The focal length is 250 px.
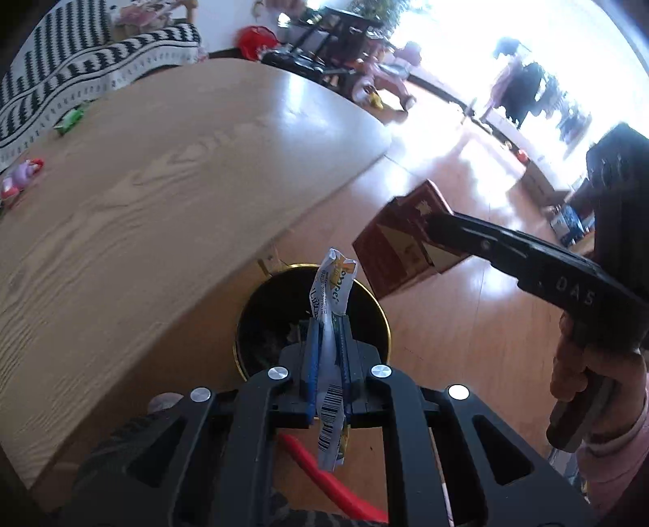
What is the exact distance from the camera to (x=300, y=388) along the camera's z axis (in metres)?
0.075

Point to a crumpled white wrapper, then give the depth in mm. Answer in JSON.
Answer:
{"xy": [334, 292], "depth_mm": 136}

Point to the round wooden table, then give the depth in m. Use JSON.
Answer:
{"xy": [142, 183], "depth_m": 0.191}

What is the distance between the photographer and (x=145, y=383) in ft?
1.406

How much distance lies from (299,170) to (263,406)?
0.233 metres

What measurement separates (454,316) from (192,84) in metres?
1.002

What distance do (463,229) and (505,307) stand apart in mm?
1090

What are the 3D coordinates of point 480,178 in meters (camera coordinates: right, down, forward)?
(1.156, -0.632, 1.531)

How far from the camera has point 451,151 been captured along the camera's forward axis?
159.4 cm

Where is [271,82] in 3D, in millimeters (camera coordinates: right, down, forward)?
(-100, -334, 367)

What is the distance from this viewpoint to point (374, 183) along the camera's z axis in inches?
41.17

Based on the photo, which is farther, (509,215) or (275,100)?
(509,215)

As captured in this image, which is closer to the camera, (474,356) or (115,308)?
(115,308)

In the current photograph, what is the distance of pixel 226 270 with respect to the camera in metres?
0.174

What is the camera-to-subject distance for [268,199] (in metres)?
0.218

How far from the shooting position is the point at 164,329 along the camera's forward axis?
0.139 m

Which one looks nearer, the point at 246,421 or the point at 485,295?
the point at 246,421

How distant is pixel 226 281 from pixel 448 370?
780 mm

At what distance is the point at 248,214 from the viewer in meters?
0.204
